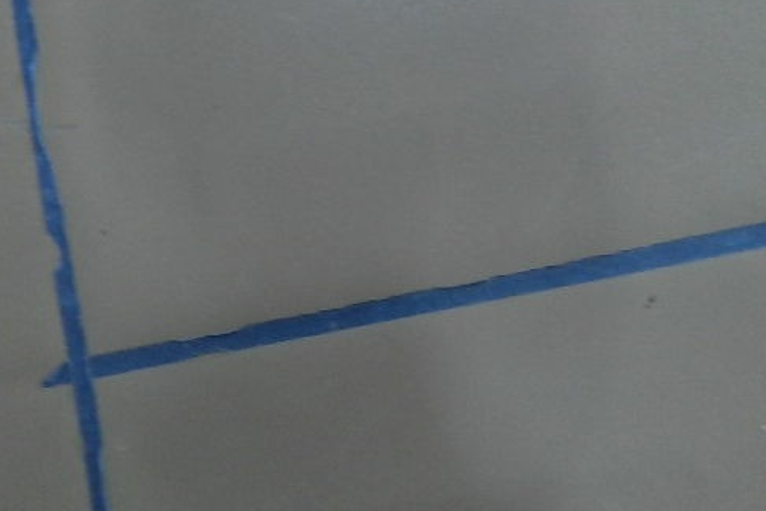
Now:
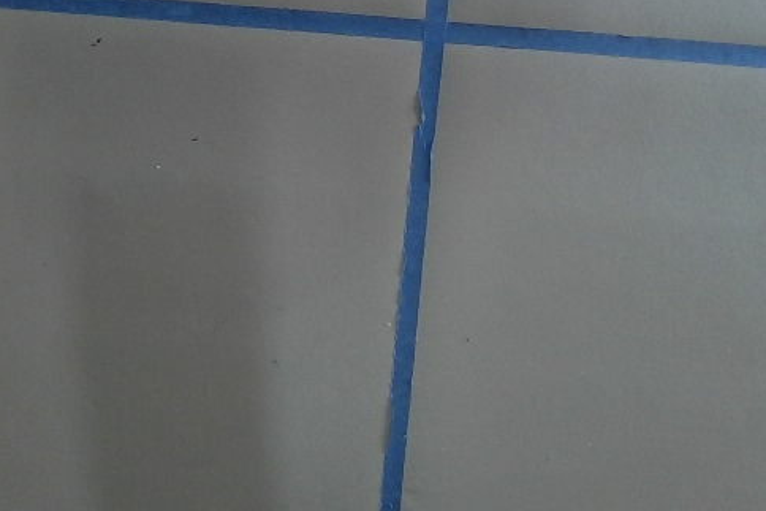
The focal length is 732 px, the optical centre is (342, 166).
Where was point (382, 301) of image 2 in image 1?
out of view
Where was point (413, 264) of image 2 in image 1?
out of view
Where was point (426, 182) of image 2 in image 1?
out of view
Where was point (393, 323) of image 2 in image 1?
out of view
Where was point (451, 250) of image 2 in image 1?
out of view
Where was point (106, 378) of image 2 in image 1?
out of view
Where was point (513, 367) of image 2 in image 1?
out of view
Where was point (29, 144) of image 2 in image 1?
[606, 425]
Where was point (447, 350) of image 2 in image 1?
out of view
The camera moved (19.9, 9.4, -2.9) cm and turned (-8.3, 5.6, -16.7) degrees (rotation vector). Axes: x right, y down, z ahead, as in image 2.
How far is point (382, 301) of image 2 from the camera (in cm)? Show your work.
In image 1: out of view, so can't triangulate
Depth ~ 35.4 cm
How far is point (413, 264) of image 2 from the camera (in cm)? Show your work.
In image 1: out of view, so can't triangulate
Depth ~ 35.2 cm
